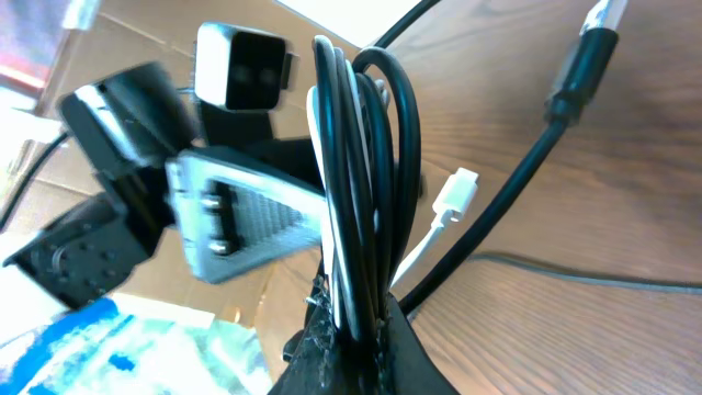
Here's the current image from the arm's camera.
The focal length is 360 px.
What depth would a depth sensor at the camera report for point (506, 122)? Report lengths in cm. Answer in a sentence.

Point (506, 122) sits 37.2 centimeters from the camera.

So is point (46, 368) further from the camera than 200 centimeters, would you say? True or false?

False.

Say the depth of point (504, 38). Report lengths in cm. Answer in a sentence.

Along the camera's viewing axis, point (504, 38) is 42.6 centimeters out.

